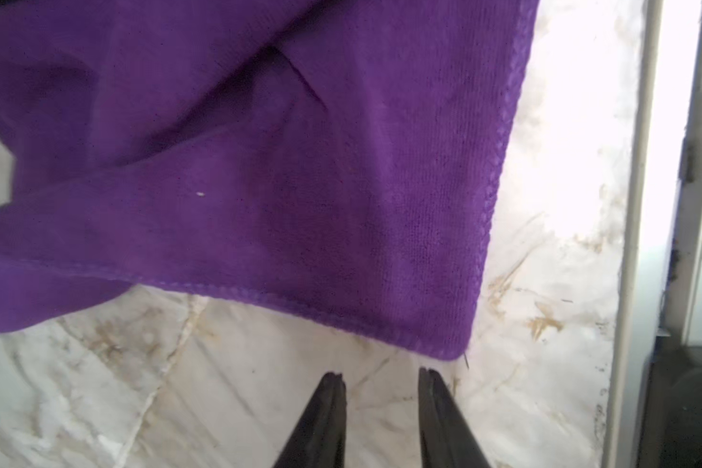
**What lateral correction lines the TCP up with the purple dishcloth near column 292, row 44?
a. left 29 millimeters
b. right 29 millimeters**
a

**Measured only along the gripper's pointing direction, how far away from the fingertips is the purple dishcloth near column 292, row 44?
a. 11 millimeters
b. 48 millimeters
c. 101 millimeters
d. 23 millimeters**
b

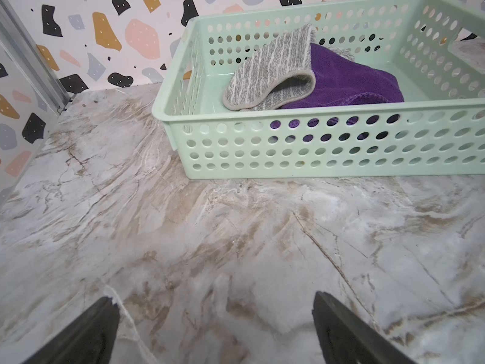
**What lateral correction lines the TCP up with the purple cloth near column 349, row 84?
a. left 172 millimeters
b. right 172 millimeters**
b

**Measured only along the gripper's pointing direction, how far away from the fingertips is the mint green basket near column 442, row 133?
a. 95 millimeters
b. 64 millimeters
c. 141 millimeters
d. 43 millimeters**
a

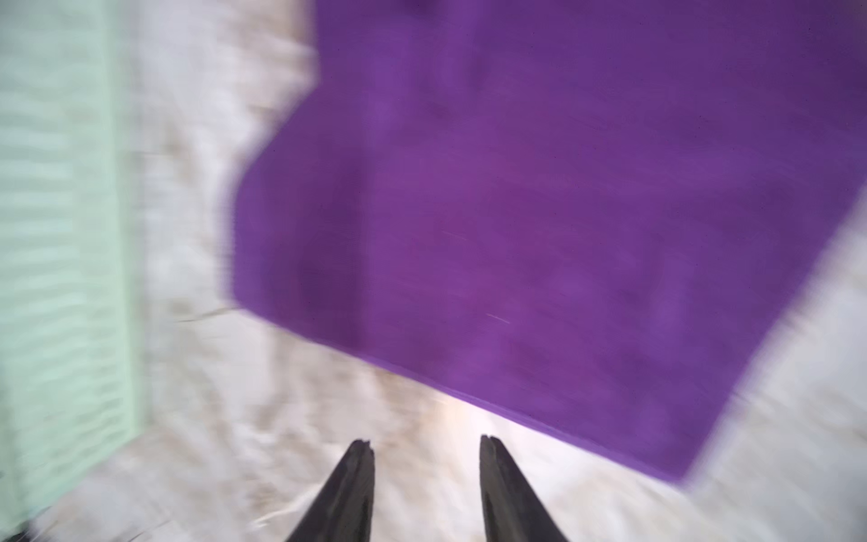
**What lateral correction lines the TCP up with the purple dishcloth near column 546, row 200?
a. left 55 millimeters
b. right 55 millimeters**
b

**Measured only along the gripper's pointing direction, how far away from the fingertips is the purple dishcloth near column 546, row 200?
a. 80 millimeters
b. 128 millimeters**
a

